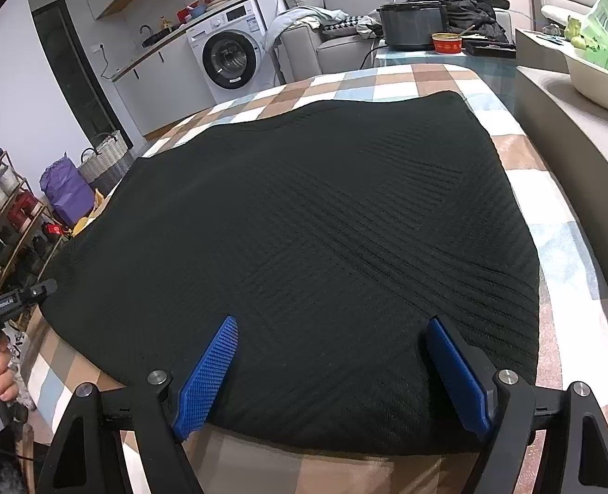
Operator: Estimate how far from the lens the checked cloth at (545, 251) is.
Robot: Somewhere near 13.9 cm.
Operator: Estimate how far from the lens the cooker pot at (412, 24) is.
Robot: Somewhere near 83.6 cm.
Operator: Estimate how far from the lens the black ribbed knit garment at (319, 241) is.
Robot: Somewhere near 18.3 cm.
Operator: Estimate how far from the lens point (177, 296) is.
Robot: Somewhere near 18.9 cm.
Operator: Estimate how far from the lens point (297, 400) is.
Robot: Somewhere near 11.4 cm.
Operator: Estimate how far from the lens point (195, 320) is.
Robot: Somewhere near 16.7 cm.
